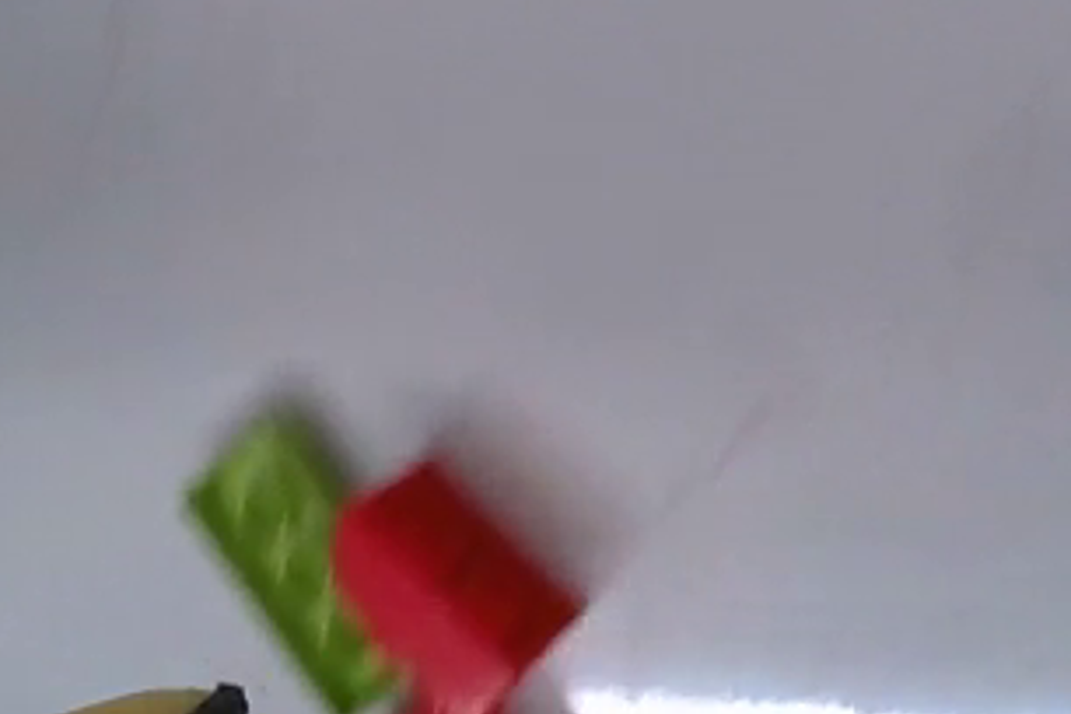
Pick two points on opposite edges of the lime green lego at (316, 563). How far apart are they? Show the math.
Actual size ~ 6.3 cm
Edge pixels: (234, 442), (397, 682)
Apparent size = sqrt((397 - 234)**2 + (682 - 442)**2) = 290 px
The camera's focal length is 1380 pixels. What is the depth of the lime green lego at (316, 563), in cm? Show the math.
Depth = focal length * actual size / apparent size = 1380 * 6.3 / 290 = 30.0 cm
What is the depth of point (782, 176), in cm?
25.5
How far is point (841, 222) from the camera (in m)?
0.253
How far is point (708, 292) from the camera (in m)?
0.264
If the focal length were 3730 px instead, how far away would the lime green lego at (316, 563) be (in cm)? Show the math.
Depth = focal length * actual size / apparent size = 3730 * 6.3 / 290 = 81.0 cm
